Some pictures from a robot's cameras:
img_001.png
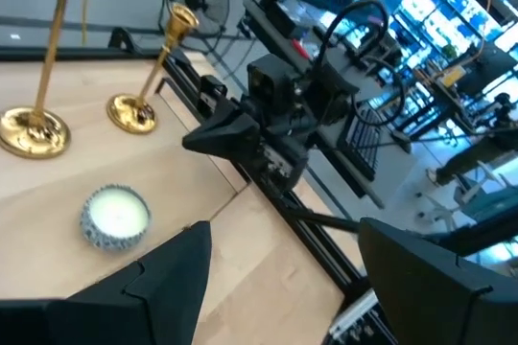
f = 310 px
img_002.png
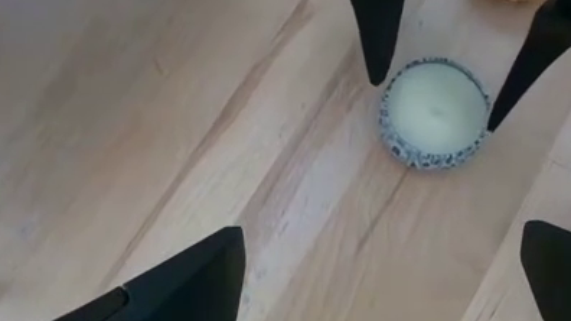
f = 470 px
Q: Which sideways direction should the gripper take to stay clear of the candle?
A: left
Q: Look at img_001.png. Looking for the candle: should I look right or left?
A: left
